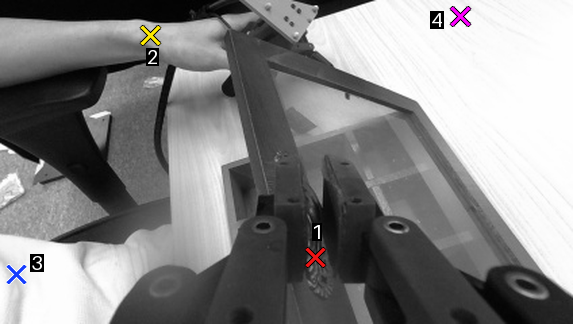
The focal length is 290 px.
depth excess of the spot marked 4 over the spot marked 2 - 12.2 centimeters.
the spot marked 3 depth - 33.8 centimeters.
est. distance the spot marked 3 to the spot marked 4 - 67.0 centimeters.
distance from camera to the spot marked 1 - 9.5 centimeters.
